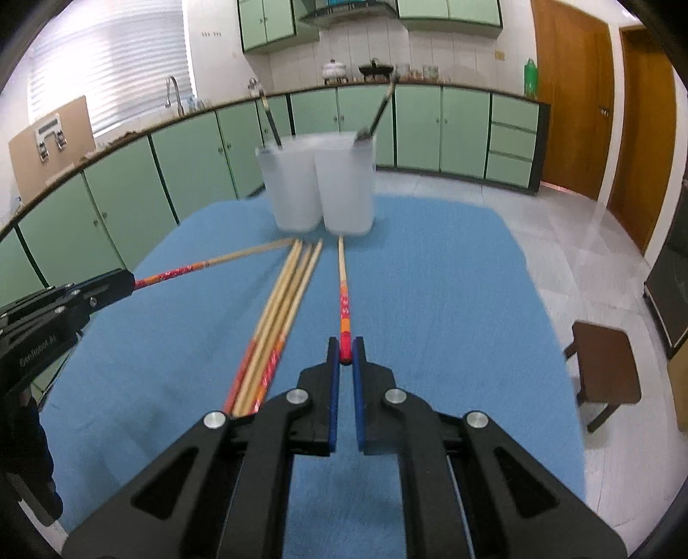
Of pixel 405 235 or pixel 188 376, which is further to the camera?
pixel 405 235

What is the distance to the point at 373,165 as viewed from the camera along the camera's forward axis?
29.9 cm

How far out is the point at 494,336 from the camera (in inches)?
8.10

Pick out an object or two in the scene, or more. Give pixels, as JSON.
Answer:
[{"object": "brown stool", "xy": [602, 370]}]

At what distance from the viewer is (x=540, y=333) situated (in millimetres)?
199

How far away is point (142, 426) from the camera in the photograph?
155mm

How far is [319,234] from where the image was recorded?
35.4 cm

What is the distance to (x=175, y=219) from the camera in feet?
4.203

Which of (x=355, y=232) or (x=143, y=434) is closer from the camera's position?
(x=143, y=434)

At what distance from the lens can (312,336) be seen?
22.7 centimetres

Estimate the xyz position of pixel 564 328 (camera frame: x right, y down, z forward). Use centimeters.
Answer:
(83.3, 17.6, 73.1)

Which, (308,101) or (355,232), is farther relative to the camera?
(308,101)

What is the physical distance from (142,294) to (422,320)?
0.363 metres

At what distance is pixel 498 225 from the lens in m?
0.351

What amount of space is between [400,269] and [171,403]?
269mm

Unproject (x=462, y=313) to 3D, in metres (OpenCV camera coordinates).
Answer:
(0.110, 0.029, 0.231)

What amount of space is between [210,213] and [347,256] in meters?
0.335

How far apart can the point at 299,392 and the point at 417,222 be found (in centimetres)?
32.9
